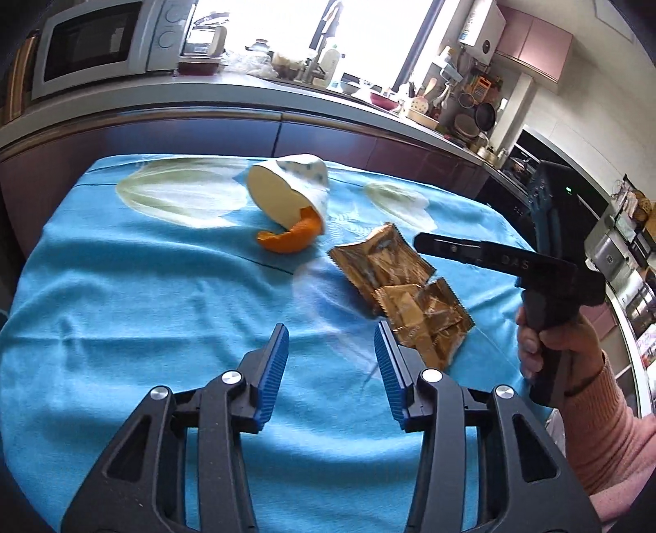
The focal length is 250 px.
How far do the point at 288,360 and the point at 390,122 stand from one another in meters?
0.793

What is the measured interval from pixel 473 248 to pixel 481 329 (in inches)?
4.68

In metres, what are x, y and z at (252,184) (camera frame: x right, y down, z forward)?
(-0.071, -0.073, 0.213)

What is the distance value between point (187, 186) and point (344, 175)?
0.217 meters

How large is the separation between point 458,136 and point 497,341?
1.985m

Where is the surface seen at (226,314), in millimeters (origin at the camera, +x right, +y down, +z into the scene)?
(-68, 32, 152)

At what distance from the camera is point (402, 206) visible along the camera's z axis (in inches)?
14.57

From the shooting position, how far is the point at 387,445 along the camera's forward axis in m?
0.117

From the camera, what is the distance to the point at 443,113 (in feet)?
4.828

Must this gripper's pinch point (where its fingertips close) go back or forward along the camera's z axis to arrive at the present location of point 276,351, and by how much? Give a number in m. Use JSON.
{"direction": "back", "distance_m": 0.034}

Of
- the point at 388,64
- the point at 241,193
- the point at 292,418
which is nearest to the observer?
the point at 292,418

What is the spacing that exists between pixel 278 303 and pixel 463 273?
246 millimetres

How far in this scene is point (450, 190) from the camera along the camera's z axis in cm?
129.7

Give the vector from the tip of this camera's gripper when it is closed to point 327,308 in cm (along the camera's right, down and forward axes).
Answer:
(-0.2, -0.2, 5.5)

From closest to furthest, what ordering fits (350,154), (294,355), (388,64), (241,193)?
(294,355) < (241,193) < (350,154) < (388,64)

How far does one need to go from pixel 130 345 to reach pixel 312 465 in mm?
121

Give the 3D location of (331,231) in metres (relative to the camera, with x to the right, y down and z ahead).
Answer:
(0.001, -0.034, 0.258)

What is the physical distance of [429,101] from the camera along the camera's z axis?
1317mm

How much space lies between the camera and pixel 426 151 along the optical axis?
36.19 inches

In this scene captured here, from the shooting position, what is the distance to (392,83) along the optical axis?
4.366 ft

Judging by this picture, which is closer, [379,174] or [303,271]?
[303,271]

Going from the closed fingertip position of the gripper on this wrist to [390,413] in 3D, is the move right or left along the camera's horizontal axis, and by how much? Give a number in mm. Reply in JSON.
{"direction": "right", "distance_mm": 38}

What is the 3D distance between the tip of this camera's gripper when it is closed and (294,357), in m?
0.037

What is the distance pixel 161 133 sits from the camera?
14.40 inches

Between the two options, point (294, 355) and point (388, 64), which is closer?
point (294, 355)

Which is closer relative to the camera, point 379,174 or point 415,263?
point 415,263

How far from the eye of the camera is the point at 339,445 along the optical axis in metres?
0.110
